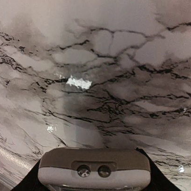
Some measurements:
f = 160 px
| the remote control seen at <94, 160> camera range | 59 mm |
